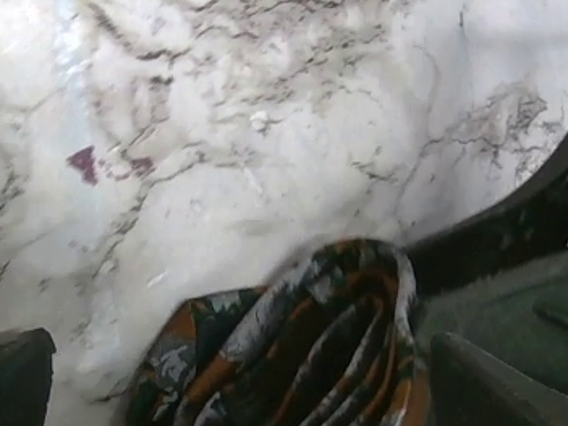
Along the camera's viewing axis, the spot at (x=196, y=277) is 185mm out.
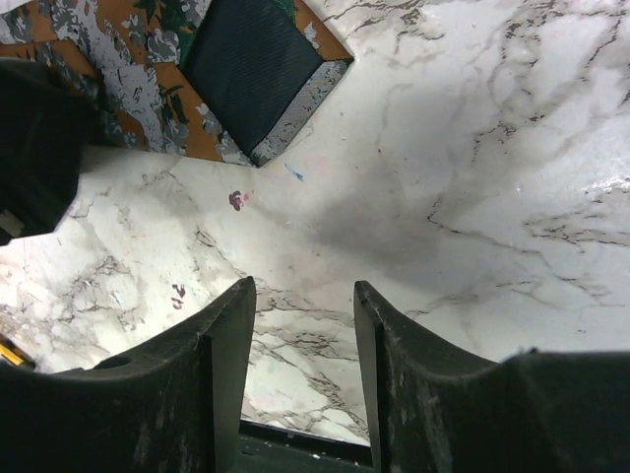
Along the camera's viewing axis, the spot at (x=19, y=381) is 38mm out.
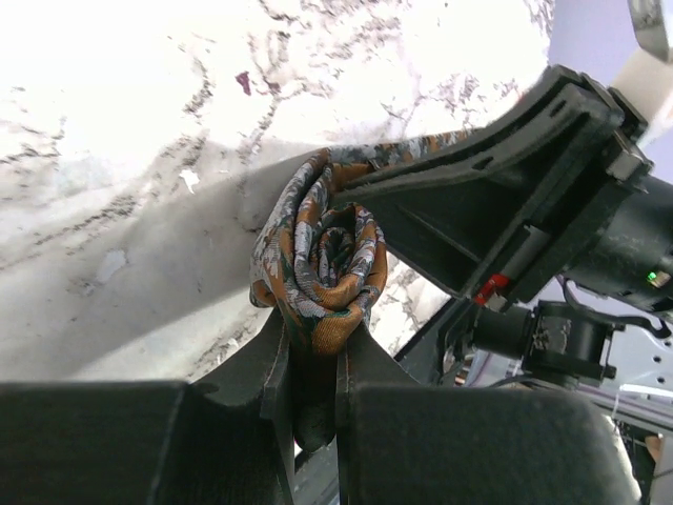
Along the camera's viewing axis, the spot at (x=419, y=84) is 286mm out.
